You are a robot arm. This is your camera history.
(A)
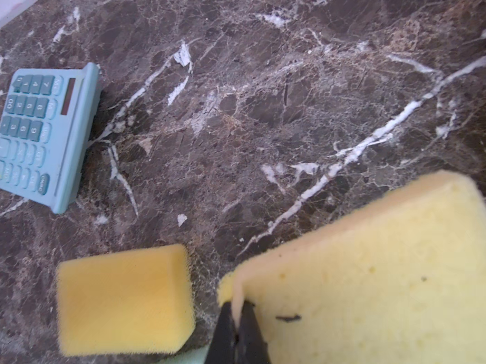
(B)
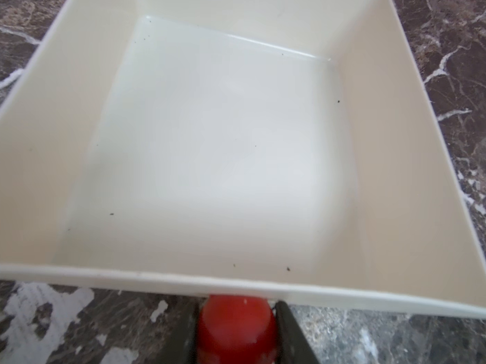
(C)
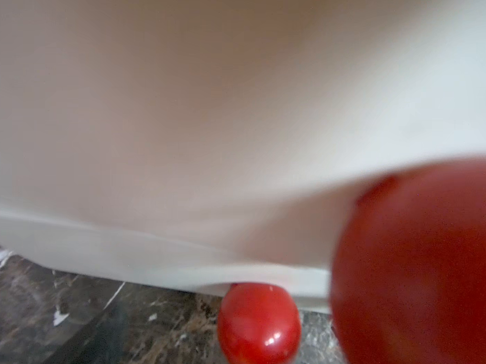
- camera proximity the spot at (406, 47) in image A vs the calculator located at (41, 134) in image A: The spot at (406, 47) in image A.
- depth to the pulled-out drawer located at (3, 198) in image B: 10 cm.
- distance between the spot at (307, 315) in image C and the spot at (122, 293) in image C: 10 cm.
